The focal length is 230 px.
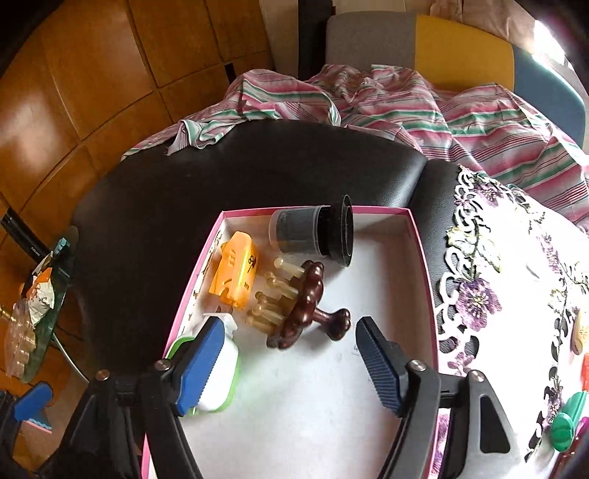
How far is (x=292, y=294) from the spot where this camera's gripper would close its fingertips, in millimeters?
15

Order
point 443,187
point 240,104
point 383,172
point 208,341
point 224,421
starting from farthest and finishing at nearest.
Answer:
point 240,104, point 383,172, point 443,187, point 224,421, point 208,341

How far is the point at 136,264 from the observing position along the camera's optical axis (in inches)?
10.27

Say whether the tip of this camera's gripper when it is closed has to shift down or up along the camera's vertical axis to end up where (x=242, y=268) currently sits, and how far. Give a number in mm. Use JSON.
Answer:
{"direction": "up", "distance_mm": 27}

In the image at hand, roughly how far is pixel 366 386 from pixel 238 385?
9.5 cm

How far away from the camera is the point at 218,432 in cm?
12.8

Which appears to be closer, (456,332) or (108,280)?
(456,332)

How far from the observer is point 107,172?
637mm

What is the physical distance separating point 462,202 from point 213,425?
13.84 inches

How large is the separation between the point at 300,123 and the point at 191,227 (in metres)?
0.320

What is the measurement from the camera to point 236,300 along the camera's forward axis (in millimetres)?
173

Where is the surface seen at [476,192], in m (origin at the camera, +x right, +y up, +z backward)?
(0.260, 0.089, -0.225)

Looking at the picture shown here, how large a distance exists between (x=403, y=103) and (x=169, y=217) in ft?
1.841

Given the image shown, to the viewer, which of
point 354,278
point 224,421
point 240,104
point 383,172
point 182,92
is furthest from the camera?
point 182,92

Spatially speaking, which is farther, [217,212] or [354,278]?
[217,212]

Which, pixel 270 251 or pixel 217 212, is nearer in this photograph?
pixel 270 251

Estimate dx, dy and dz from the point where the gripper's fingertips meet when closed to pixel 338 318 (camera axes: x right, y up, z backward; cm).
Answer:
(3.3, -0.6, -2.1)

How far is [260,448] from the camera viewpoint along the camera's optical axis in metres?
0.118

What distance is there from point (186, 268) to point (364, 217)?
0.197 meters

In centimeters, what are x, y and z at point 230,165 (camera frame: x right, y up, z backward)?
(-10.0, 15.7, -35.6)

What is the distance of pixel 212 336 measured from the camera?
0.100 meters

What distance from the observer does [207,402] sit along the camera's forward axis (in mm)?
106

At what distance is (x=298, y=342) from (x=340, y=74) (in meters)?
0.864

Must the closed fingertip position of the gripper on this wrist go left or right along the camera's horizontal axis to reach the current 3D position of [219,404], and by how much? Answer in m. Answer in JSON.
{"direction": "left", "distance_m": 0.043}

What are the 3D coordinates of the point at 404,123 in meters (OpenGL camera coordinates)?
(0.259, 0.300, -0.394)

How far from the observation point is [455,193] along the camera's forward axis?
22.9cm

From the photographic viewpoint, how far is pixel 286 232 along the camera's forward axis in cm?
18.5
